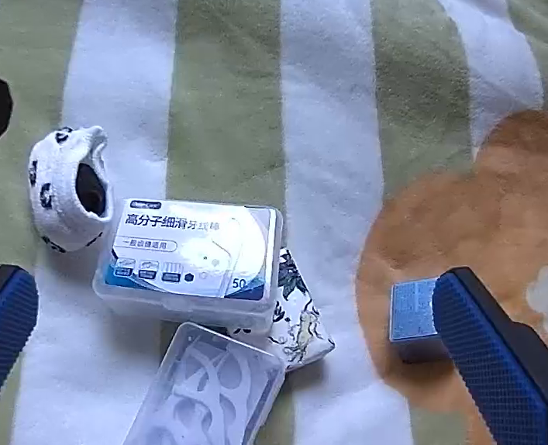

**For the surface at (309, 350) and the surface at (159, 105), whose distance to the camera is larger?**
surface at (159, 105)

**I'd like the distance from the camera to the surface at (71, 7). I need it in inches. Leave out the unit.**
10.8

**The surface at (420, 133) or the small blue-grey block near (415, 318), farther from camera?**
surface at (420, 133)

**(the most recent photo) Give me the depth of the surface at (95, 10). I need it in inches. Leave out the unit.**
10.9

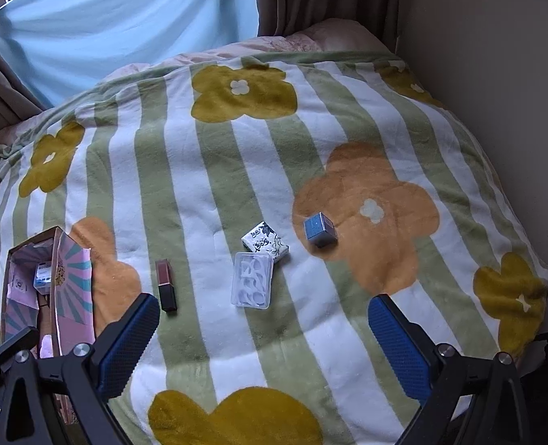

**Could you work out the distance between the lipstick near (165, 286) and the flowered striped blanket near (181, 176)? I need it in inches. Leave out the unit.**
7.9

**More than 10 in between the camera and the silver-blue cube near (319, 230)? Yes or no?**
Yes.

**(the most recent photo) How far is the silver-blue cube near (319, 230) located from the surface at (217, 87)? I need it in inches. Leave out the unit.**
16.1

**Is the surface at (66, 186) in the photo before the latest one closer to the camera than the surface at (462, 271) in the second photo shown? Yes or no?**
Yes.

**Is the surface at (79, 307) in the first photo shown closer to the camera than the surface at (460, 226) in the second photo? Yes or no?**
Yes.

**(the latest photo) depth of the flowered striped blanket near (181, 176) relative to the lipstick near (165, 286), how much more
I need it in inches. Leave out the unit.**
3.5

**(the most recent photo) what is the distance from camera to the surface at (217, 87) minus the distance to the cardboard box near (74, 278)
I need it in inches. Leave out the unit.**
8.1

